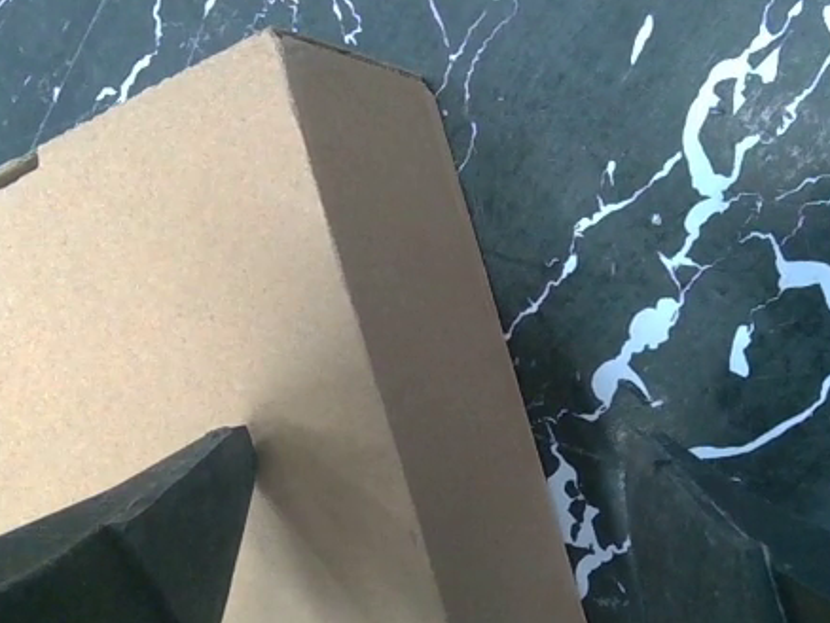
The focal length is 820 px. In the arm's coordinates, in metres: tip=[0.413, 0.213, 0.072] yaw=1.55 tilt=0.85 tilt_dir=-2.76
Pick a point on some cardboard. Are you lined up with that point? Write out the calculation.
Cardboard: at (205, 275)
Spot straight below the gripper: (433, 448)
Gap right in the picture ~ -0.041 m
Gap up in the picture ~ 0.031 m
Picture right, in the arm's axes = (cos(yaw), sin(yaw)) = (cos(1.55), sin(1.55)) = (0.021, 1.000)
Picture up, in the arm's axes = (-sin(yaw), cos(yaw)) = (-1.000, 0.021)
Move = gap right * picture right + gap up * picture up = -0.041 * (0.021, 1.000) + 0.031 * (-1.000, 0.021) = (-0.032, -0.040) m
Goal = tip + move = (0.413, 0.213) + (-0.032, -0.040) = (0.381, 0.173) m
Length of the move = sqrt((-0.032)**2 + (-0.040)**2) = 0.051 m
Lined up (within 0.02 m)? 0.051 >= 0.02, so no
